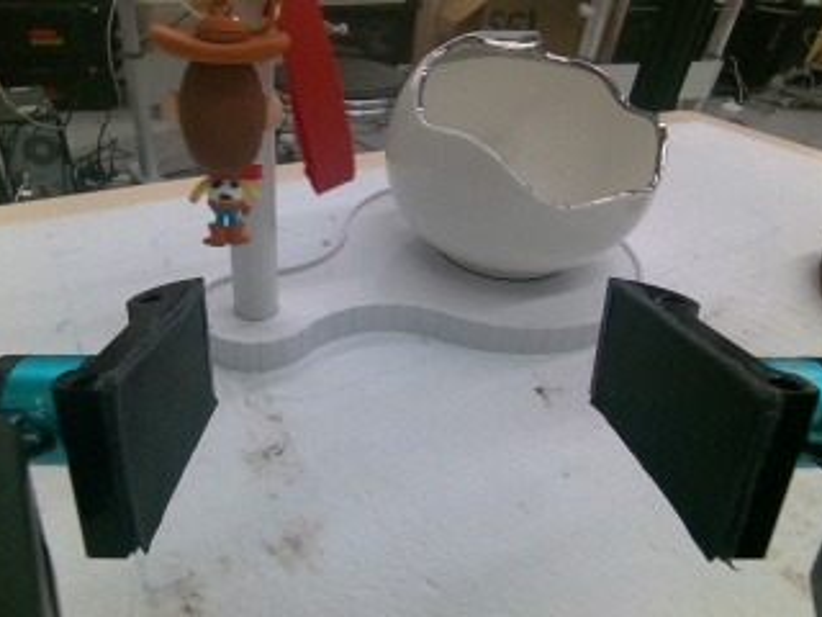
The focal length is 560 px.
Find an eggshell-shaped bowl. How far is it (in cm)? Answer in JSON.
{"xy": [525, 155], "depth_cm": 33.3}
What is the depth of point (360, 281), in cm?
27.7
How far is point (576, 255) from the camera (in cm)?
25.8
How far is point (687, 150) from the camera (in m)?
0.550
